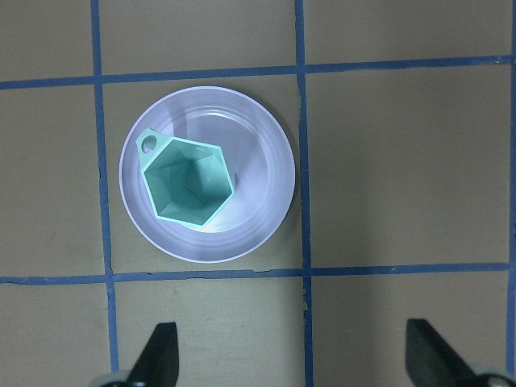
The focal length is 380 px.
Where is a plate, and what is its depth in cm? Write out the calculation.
Position in the image: (210, 114)
Opposite edges: (207, 86), (207, 262)
Size in the image = 262 - 86 = 176 px
True size ≈ 20.2 cm
Distance = focal length · true size / size in the image = 380 · 20.2 / 176 = 43.6 cm
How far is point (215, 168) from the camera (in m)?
0.45
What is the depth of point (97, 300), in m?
0.47
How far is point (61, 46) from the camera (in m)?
0.45
